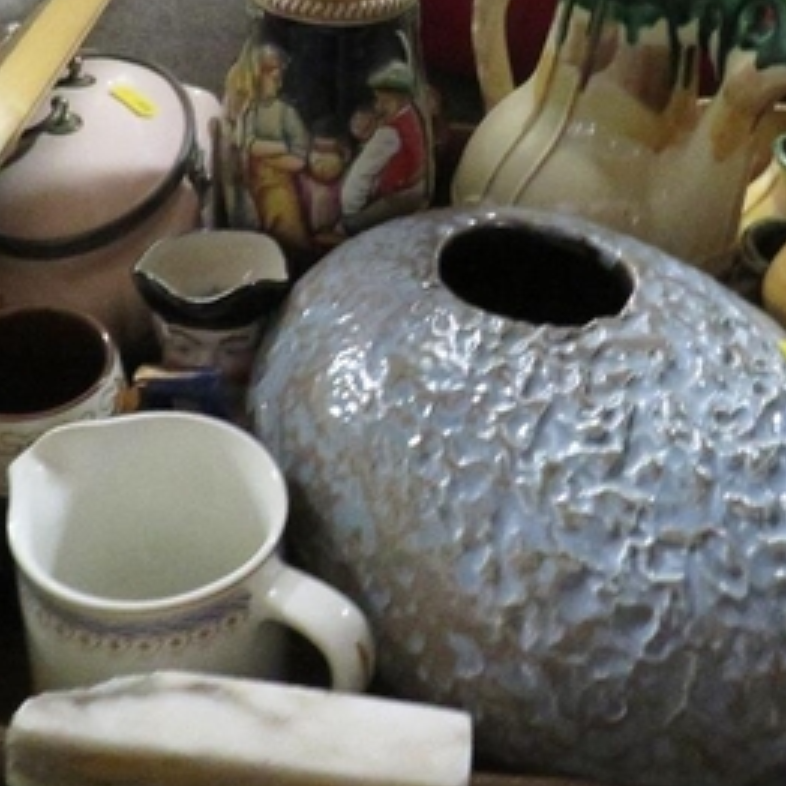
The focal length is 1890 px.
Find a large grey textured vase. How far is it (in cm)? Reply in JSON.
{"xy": [592, 502], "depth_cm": 69.1}
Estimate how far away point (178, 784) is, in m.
0.66
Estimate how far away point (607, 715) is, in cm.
68.1
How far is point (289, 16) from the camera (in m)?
0.84
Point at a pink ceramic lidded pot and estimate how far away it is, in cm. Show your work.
Position in the image: (100, 193)
Endpoints: (43, 304), (160, 70)
Apparent span = √((160 - 43)² + (304 - 70)²) = 262 px
Real span ≈ 12.1 cm
Depth = focal length · real span / apparent span = 1890 · 12.1 / 262 = 87.3 cm
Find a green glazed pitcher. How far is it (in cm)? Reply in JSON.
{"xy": [640, 70], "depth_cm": 85.4}
